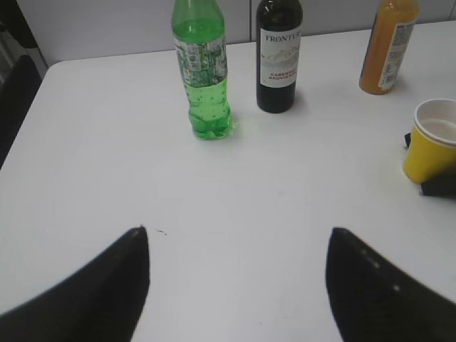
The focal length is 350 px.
In the photo, which way is away from the dark wine bottle at [279, 17] for the gripper, vertically speaking?
Down.

In which vertical direction within the image would the gripper move away from the green bottle at [198, 24]?
Down.

Name the horizontal side of the green bottle at [198, 24], as seen in the picture, where the gripper is.
Right.

If you use the dark wine bottle at [279, 17] as a reference, is the green bottle at [198, 24] on the left or the right in the photo?
Left.

